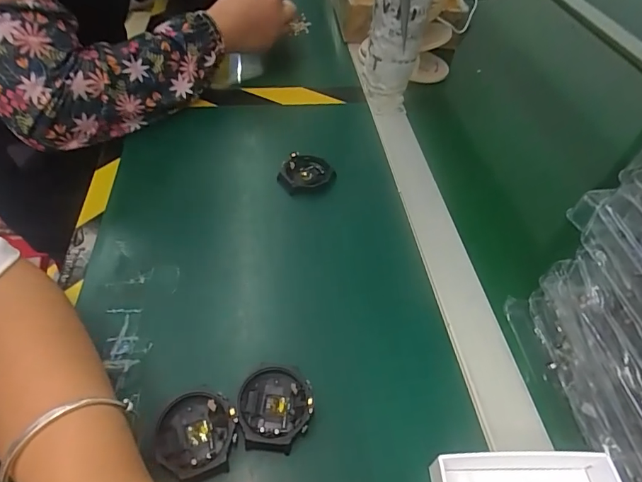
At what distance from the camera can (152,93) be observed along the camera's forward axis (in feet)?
1.472

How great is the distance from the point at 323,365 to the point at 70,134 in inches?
17.14

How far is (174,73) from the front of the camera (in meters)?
0.464

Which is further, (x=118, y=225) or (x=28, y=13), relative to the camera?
(x=118, y=225)

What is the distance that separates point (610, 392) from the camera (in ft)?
0.892

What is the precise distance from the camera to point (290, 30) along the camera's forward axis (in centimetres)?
59.9

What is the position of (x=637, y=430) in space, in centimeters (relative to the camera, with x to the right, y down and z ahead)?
(18.2, 10.9, 25.9)

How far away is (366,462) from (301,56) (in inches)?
23.06

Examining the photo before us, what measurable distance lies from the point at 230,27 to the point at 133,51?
0.189 meters

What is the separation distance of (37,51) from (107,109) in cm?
7.5

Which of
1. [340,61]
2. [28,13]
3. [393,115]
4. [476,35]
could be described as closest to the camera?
[28,13]

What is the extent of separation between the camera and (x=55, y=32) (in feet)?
1.281

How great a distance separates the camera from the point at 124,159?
468 millimetres

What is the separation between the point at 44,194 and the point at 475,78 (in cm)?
79.1

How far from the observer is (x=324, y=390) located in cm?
61.4

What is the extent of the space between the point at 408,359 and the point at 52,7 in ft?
1.913

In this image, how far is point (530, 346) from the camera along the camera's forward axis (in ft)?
1.125

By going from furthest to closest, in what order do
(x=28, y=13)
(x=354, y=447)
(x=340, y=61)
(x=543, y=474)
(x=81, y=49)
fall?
(x=340, y=61), (x=354, y=447), (x=81, y=49), (x=28, y=13), (x=543, y=474)

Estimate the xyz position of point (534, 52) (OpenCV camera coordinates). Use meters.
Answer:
(0.391, -0.348, 0.794)

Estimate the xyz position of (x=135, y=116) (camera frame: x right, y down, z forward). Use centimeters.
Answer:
(-20.1, -13.5, 44.9)

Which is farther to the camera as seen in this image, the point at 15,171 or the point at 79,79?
the point at 15,171

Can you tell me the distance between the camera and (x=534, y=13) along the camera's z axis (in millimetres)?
781

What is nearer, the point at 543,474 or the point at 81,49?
the point at 543,474
